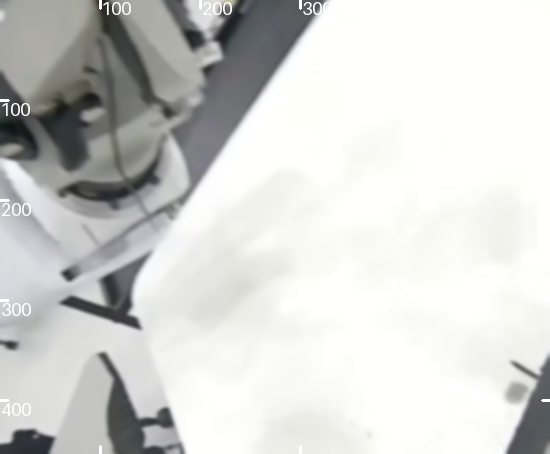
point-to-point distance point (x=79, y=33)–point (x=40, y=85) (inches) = 1
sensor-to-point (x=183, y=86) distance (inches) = 6
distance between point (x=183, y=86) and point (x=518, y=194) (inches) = 8
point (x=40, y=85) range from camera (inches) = 6
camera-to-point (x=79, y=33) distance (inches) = 5
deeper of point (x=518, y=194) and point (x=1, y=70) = point (x=518, y=194)
